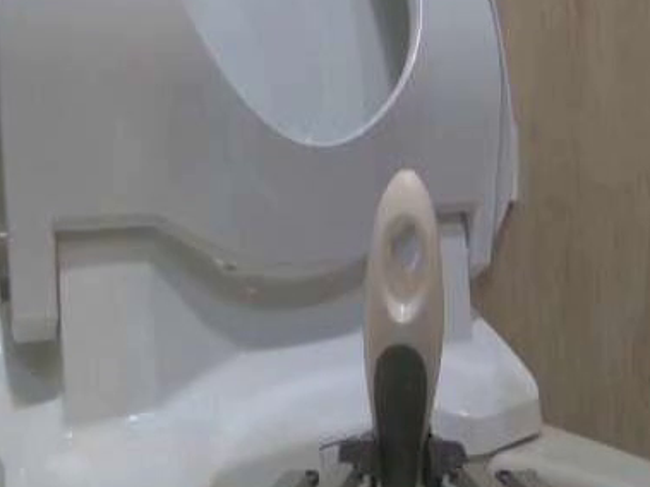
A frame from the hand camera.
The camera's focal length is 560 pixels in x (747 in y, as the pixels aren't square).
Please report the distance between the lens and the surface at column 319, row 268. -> 416 mm
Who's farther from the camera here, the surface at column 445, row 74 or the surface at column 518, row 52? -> The surface at column 518, row 52
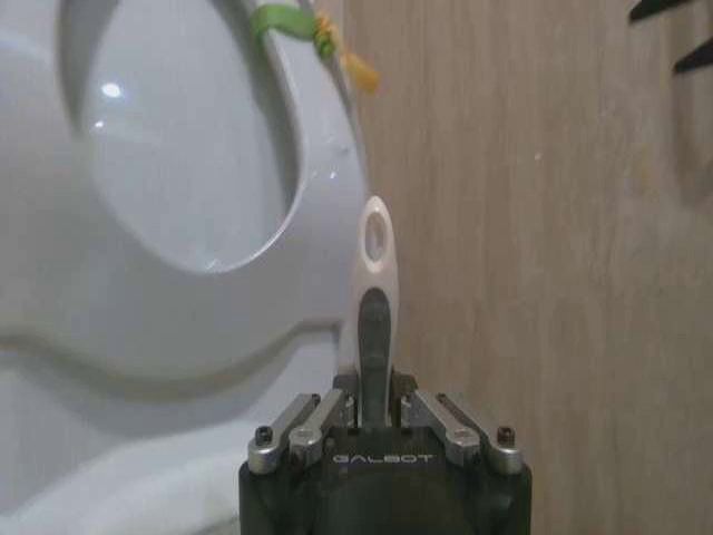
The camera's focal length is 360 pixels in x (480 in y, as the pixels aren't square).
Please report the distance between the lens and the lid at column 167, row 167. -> 358 mm
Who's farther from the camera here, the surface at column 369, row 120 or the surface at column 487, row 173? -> The surface at column 369, row 120
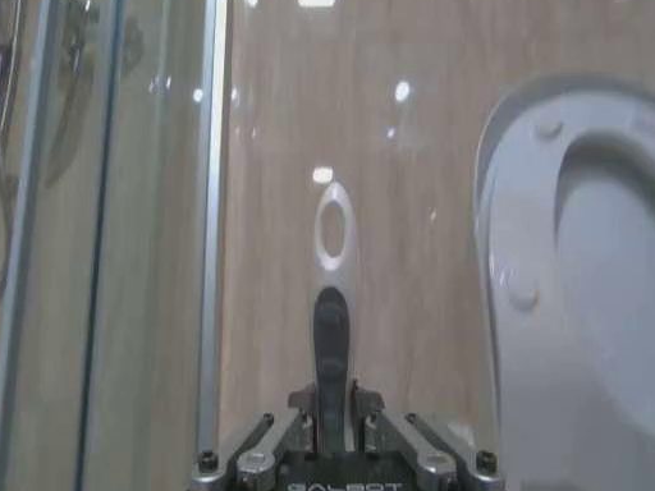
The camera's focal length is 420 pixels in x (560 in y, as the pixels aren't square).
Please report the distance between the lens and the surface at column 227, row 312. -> 877 mm
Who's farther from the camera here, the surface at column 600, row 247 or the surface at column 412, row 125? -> The surface at column 412, row 125
